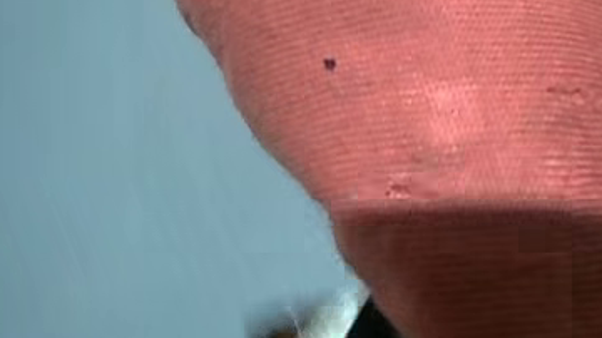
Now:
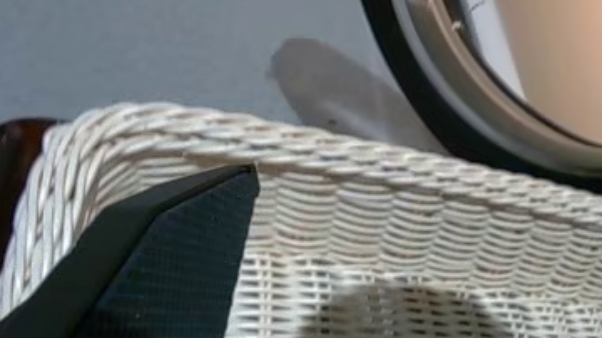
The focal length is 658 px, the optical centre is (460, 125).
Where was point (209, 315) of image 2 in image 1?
on the gripper
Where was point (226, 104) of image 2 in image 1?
hidden
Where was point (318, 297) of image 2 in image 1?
out of view
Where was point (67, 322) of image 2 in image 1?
on the gripper
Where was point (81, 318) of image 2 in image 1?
on the gripper
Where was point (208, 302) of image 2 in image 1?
on the gripper
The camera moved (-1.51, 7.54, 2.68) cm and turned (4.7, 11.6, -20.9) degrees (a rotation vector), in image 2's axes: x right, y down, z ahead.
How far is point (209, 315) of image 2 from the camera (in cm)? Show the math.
Same point in image 1: it moves with the camera, so can't triangulate
Estimated depth ~ 9.2 cm
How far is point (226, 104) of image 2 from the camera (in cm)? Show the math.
Same point in image 1: hidden, so can't triangulate
Estimated depth ~ 67.5 cm
